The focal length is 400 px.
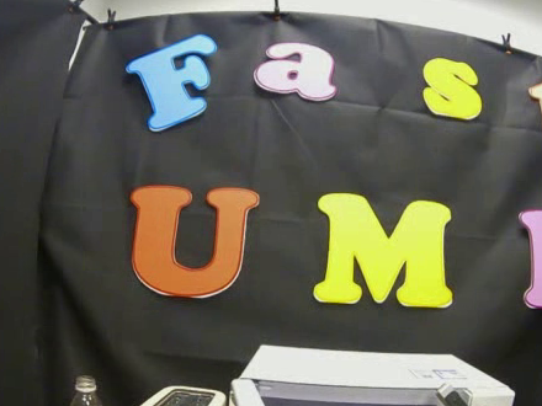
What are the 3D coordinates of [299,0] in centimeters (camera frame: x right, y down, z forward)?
(10.2, -78.7, 116.3)

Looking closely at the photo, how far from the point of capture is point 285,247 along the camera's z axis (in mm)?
884

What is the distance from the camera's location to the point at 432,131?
0.985 metres

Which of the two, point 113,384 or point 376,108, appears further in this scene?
point 376,108

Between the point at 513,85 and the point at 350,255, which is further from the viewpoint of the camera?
the point at 513,85

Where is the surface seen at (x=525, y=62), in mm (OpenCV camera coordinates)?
(868, -618, 1087)

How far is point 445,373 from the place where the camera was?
52.3 centimetres

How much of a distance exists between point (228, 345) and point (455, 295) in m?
0.547

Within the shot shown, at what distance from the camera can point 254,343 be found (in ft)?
2.653

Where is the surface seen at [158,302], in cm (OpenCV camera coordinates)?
(-25.5, 24.7, 83.2)

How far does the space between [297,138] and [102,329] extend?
702 mm

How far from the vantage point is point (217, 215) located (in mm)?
906

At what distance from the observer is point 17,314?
2.394ft

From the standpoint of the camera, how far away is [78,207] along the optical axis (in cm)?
87.8

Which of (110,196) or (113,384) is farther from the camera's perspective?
(110,196)

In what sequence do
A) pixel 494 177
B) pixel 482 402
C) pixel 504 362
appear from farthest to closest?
1. pixel 494 177
2. pixel 504 362
3. pixel 482 402

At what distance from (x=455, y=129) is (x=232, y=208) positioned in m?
0.647

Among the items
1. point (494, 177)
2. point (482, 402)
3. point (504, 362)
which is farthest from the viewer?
point (494, 177)

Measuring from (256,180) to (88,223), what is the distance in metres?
0.420

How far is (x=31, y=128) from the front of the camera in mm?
832

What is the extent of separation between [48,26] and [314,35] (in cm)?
76.0

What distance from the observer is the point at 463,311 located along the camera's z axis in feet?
2.674

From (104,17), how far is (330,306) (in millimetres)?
1283
